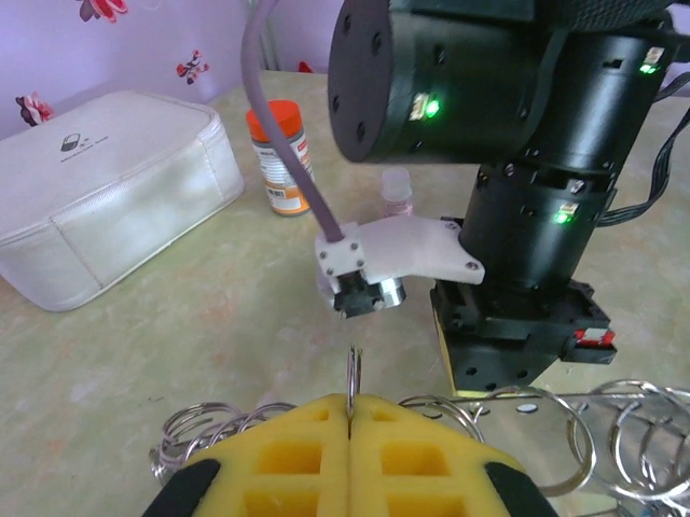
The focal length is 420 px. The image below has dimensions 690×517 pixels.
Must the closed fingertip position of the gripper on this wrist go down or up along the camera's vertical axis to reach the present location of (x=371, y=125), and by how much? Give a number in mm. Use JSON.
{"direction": "up", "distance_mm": 72}

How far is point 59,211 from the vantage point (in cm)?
35.6

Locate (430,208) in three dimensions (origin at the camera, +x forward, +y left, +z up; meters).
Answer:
(0.434, -0.088, 0.051)

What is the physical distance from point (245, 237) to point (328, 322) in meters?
0.152

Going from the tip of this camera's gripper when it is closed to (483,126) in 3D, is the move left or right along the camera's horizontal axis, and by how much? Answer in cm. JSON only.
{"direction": "right", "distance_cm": 4.4}

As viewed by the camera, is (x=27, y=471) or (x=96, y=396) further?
(x=96, y=396)

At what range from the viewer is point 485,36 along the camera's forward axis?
0.127 m

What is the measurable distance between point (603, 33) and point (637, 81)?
2.2 centimetres

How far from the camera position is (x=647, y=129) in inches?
19.13

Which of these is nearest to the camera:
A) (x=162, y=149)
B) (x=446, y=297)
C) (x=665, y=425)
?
(x=446, y=297)

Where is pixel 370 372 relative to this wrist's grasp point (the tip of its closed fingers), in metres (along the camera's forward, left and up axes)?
(0.210, -0.017, -0.052)

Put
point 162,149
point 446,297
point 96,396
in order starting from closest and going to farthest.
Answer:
point 446,297 < point 96,396 < point 162,149

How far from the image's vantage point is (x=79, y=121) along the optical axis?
49.3 centimetres

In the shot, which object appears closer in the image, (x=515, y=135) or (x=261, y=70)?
(x=515, y=135)

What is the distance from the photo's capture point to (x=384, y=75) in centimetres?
12.4

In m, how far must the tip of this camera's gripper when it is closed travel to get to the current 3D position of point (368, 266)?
0.098

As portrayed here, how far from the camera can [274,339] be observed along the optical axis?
13.31 inches

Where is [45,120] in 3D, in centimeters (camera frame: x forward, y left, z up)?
(55.4, 39.5, 18.3)

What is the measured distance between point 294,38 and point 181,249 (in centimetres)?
56.7

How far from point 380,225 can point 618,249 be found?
0.261m

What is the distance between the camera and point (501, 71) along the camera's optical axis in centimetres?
13.1

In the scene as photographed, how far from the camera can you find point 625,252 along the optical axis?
13.91 inches

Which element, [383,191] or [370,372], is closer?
[370,372]

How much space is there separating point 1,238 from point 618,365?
0.470m

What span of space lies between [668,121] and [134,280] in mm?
621

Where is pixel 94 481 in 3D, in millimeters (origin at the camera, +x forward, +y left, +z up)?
(272, 163, -145)

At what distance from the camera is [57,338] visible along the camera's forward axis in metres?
0.371
